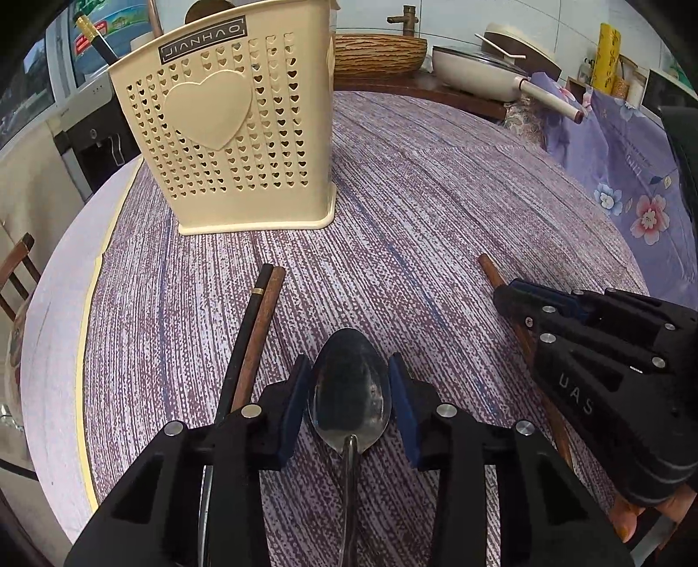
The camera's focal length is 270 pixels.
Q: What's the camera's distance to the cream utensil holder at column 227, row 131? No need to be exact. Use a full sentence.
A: From the viewpoint of this photo, the cream utensil holder at column 227, row 131 is 120 mm away.
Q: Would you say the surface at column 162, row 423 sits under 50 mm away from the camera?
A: nope
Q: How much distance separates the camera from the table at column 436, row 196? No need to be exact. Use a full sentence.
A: The range from the camera to the table at column 436, row 196 is 209 mm.
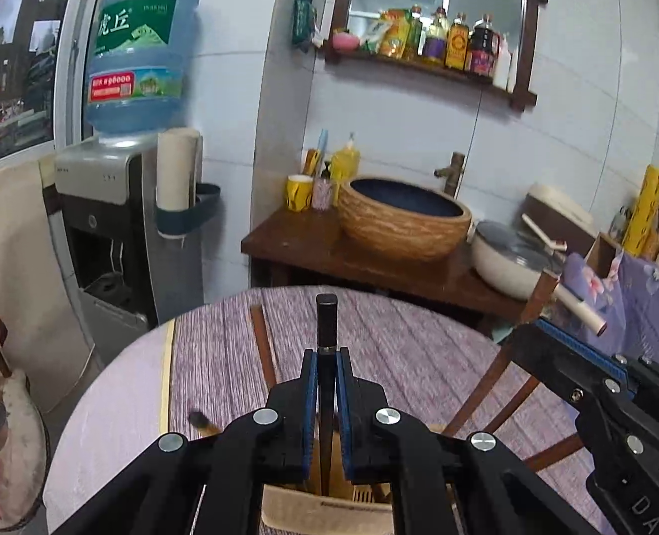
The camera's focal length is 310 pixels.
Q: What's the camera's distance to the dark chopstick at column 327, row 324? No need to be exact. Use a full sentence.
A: From the viewpoint of this photo, the dark chopstick at column 327, row 324 is 112 mm away.
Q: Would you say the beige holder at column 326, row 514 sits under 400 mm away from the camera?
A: yep
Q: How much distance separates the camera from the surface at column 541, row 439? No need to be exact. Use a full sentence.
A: The range from the camera to the surface at column 541, row 439 is 339 mm.
